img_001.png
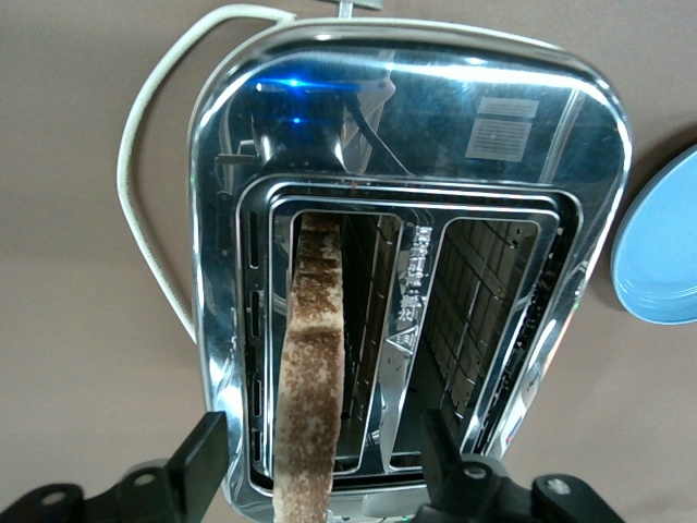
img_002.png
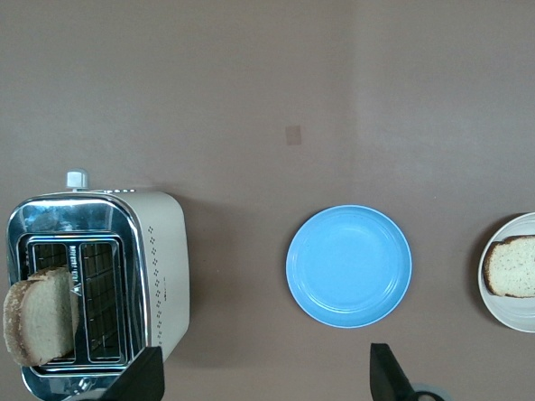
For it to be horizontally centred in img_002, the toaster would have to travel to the right.
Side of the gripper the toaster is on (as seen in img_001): right
